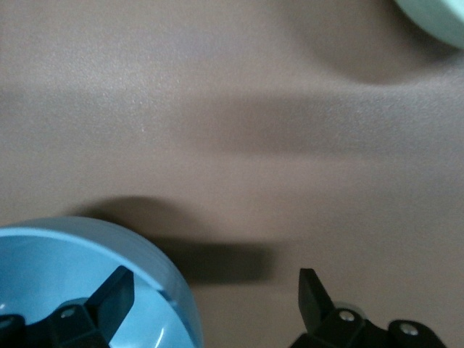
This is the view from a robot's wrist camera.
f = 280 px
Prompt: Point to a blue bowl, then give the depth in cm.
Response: column 87, row 283, 17 cm

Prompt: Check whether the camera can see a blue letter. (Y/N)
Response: N.

